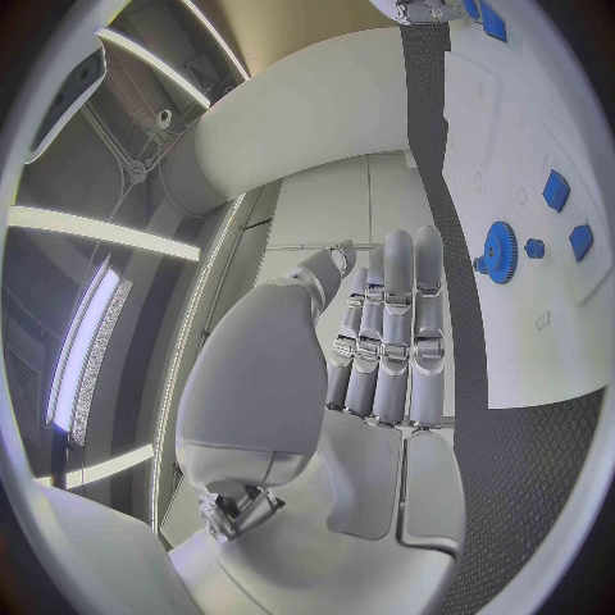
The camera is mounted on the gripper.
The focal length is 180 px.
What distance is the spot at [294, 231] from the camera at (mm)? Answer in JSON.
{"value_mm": 1315}

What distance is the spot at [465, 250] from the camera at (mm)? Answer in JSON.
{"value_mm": 240}

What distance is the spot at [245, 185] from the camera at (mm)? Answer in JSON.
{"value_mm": 1448}

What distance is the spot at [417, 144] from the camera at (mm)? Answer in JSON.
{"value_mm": 410}

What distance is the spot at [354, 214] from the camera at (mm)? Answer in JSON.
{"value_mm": 1193}

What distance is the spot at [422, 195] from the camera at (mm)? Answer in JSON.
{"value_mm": 1072}

